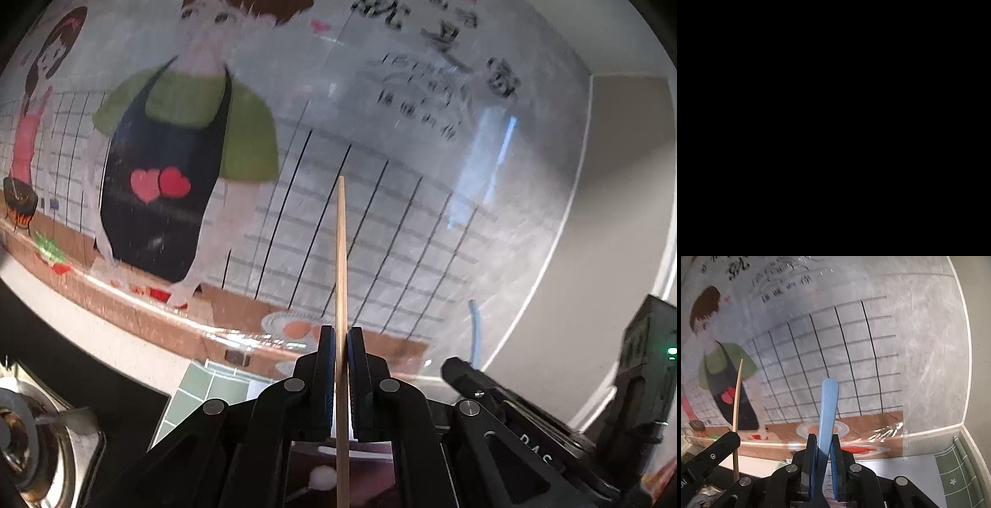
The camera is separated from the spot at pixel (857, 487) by 6.6 cm.
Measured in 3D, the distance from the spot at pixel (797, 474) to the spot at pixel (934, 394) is 26.0 cm.
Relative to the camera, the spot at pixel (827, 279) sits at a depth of 19.6 cm.
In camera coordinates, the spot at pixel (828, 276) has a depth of 19.3 cm.
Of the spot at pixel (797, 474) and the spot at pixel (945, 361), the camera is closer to the spot at pixel (797, 474).
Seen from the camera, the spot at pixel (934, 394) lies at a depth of 23.1 cm.
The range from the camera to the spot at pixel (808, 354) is 24.8 cm.
